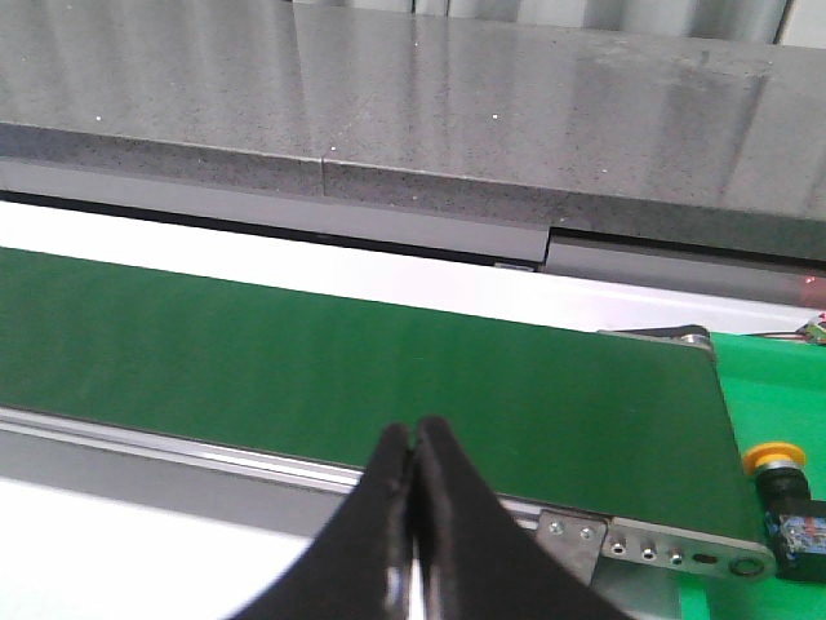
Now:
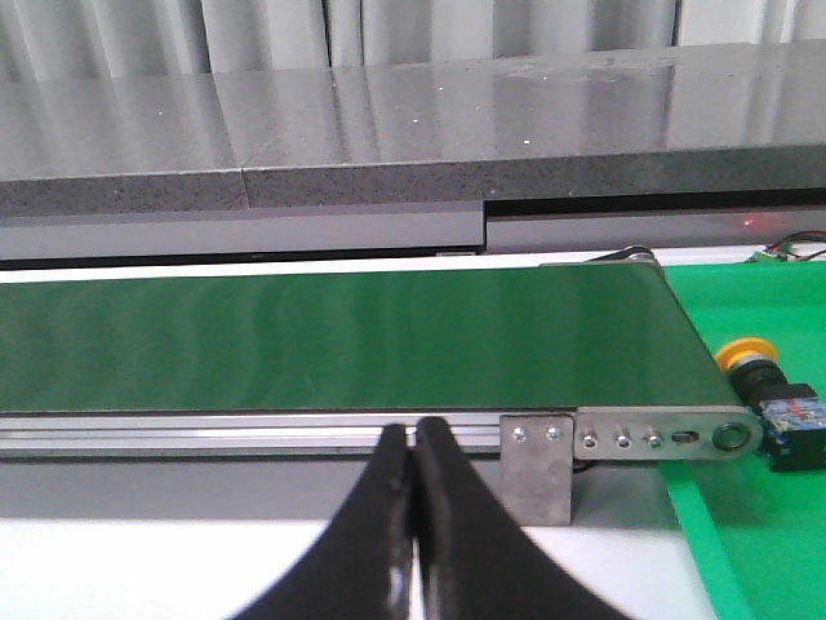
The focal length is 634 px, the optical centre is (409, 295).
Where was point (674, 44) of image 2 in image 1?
[776, 41]
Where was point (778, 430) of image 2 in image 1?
[791, 548]
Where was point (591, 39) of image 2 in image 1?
[690, 18]
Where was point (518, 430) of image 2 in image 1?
[555, 525]
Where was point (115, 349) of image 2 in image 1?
[202, 365]
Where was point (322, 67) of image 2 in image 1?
[404, 13]
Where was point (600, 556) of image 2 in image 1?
out of view
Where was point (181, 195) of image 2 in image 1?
[260, 174]
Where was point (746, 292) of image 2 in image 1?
[791, 372]
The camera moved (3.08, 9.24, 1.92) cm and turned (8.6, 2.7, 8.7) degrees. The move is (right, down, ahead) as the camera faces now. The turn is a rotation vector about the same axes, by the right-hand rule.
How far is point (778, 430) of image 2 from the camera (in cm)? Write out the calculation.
Match in image 1: (791, 548)
Lens distortion: small
Corrected for the turn = (791, 548) rotated by (-8.6, -2.7, -8.7) degrees = (817, 593)
Shift in y = 593 - 430 = 163 px
Pixels from centre = 593 - 295 = 298 px
Depth = (focal length · move down - pixels from centre · move ahead) / shift = (634 · 9.24 - 298 · 1.92) / 163 = (5858.16 - 572.16) / 163 = 5286 / 163 = 32.4 cm
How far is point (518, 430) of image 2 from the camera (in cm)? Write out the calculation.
Match in image 1: (555, 525)
Lens distortion: small
Corrected for the turn = (555, 525) rotated by (-8.6, -2.7, -8.7) degrees = (575, 611)
Shift in y = 611 - 430 = 181 px
Pixels from centre = 611 - 295 = 316 px
Depth = (focal length · move down - pixels from centre · move ahead) / shift = (634 · 9.24 - 316 · 1.92) / 181 = (5858.16 - 606.72) / 181 = 5251.44 / 181 = 29.0 cm
